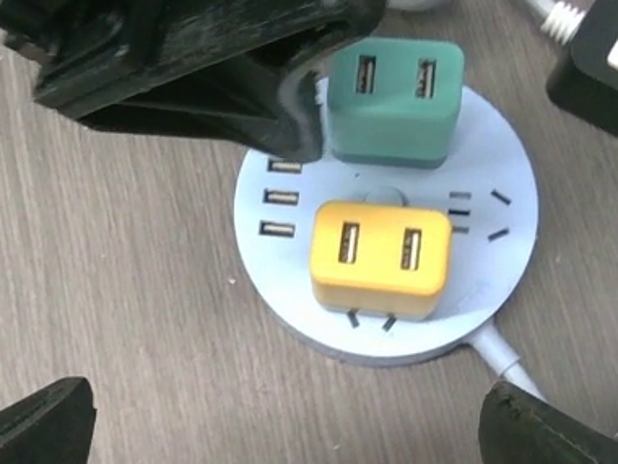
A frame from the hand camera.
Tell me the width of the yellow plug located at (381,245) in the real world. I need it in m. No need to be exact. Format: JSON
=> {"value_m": 0.04}
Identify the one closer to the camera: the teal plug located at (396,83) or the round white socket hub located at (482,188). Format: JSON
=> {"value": "teal plug"}
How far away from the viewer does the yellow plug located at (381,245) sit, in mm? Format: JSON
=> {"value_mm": 203}
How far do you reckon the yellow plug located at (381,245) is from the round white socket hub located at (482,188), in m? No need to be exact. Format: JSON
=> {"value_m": 0.07}
